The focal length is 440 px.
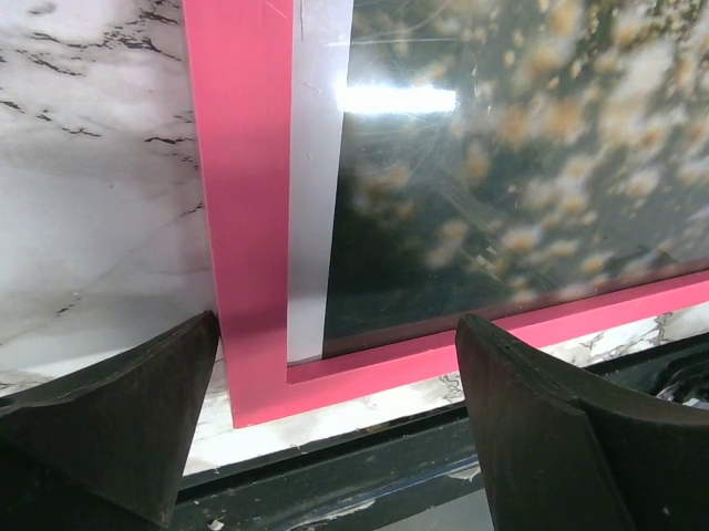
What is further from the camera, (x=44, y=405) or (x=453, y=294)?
(x=453, y=294)

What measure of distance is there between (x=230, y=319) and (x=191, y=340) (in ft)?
0.05

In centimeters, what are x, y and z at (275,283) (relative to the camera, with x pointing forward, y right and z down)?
(13.2, -2.5, 0.4)

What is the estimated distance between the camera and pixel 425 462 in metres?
0.30

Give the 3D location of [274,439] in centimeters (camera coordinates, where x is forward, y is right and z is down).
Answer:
(21.2, -4.1, 8.3)

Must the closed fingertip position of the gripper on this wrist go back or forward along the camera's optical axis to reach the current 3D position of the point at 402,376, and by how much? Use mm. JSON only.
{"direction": "forward", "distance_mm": 39}

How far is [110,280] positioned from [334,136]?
7.8 cm

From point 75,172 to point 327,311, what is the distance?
0.09m

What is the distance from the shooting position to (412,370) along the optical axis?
0.615ft

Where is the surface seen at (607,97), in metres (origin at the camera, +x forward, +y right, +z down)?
(0.144, 0.084, -0.058)

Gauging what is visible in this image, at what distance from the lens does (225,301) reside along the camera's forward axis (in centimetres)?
13.0

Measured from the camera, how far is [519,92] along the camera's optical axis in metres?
0.13

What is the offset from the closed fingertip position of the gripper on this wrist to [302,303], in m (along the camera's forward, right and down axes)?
(0.002, -0.012, -0.007)

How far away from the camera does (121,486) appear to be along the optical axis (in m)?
0.09

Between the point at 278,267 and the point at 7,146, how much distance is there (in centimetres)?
7.0

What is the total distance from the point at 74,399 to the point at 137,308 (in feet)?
0.21

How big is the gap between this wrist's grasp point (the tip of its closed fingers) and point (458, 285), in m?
0.06

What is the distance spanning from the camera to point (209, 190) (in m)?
0.11

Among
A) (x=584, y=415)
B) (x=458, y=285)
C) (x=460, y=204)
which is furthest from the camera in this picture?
(x=458, y=285)

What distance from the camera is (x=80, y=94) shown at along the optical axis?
9.6 cm

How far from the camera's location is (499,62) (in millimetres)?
122

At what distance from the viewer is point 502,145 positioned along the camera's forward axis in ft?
0.46

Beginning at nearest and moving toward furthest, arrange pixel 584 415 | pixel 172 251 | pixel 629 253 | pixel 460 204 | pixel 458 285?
pixel 584 415 → pixel 172 251 → pixel 460 204 → pixel 458 285 → pixel 629 253

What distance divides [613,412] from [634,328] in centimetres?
27.3

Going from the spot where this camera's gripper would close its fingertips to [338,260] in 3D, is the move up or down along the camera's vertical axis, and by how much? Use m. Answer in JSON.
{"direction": "up", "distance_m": 0.022}

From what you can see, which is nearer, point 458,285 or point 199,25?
point 199,25

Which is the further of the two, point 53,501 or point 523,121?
point 523,121
